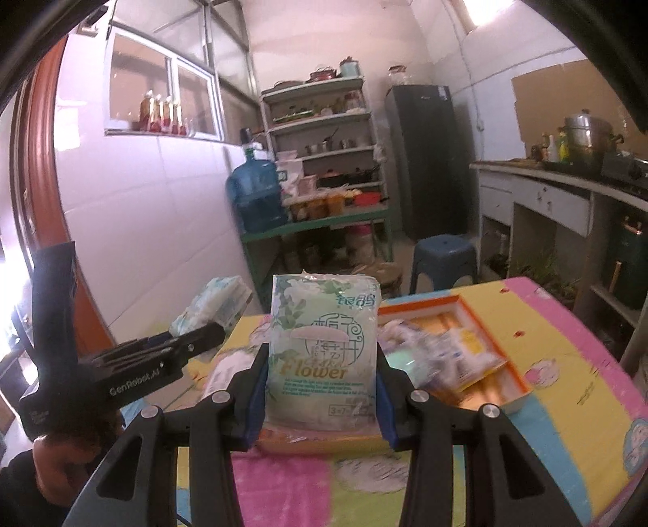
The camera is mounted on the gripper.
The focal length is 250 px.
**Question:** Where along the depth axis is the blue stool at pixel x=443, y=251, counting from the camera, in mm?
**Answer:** Its depth is about 1012 millimetres.

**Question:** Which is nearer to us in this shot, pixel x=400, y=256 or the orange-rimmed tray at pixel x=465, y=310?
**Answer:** It looks like the orange-rimmed tray at pixel x=465, y=310 is nearer.

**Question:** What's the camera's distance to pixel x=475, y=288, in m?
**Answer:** Around 0.445 metres.

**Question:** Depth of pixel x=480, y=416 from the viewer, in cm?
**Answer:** Its depth is about 6.2 centimetres.

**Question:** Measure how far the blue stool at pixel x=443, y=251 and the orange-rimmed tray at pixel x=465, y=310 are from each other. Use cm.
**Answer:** Estimated: 75.0 centimetres.

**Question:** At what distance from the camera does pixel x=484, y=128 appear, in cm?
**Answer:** Pixel x=484, y=128 sits about 147.0 centimetres away.

